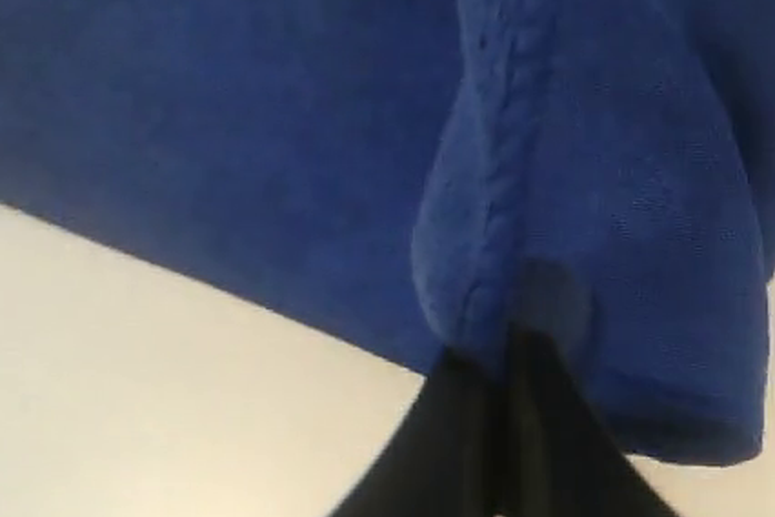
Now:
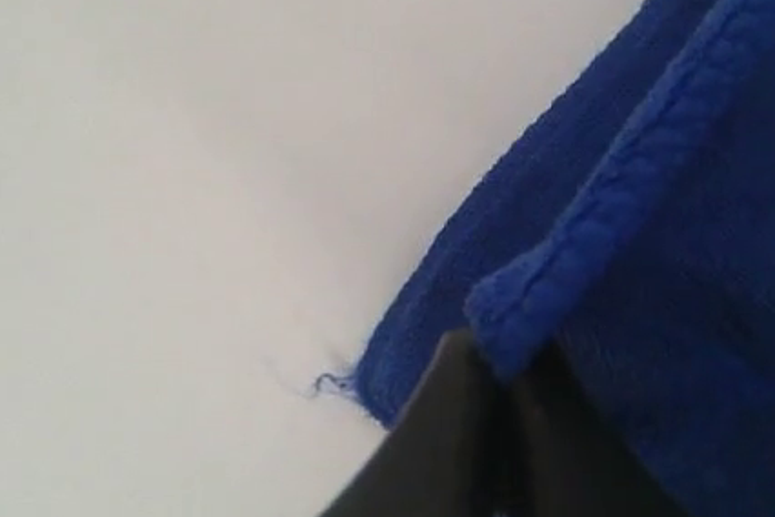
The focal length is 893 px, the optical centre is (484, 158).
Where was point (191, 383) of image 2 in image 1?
out of view
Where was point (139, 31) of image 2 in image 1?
out of view
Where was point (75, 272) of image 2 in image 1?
out of view
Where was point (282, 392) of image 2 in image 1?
out of view
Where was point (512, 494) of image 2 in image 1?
on the gripper
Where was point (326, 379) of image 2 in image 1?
out of view
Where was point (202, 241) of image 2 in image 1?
out of view
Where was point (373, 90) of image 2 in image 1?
out of view
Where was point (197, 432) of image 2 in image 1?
out of view
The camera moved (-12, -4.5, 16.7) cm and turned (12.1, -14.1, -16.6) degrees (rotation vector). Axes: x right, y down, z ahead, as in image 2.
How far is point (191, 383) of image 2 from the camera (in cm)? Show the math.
Same point in image 1: out of view, so can't triangulate
Estimated depth ≈ 21.2 cm
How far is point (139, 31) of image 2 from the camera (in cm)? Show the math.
Same point in image 1: out of view, so can't triangulate
Estimated depth ≈ 24.6 cm
